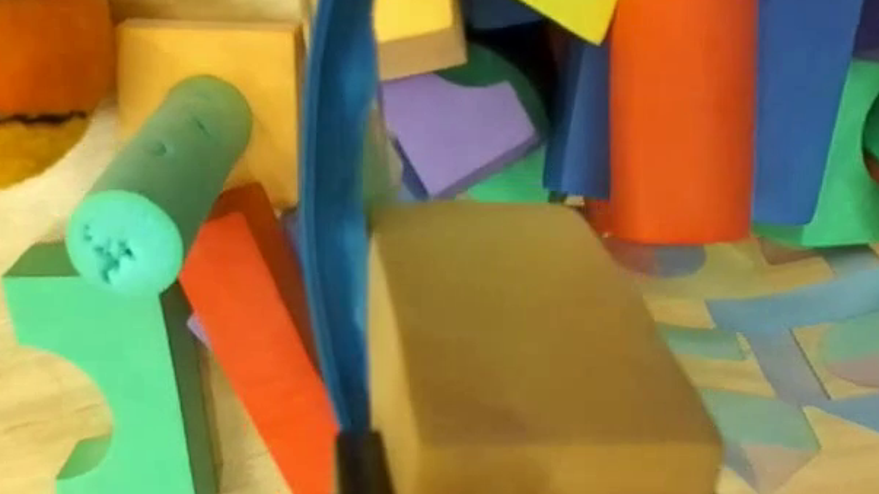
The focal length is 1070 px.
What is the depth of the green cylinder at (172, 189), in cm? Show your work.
True size ≈ 3.6 cm
Opposite edges: (113, 158), (211, 210)
Size in pixels = sqrt((211 - 113)^2 + (210 - 158)^2) = 111 px
Distance from the camera = focal length * true size / size in pixels = 1070 * 3.6 / 111 = 34.7 cm
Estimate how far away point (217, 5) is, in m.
0.442
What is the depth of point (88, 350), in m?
0.499
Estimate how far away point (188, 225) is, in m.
0.342
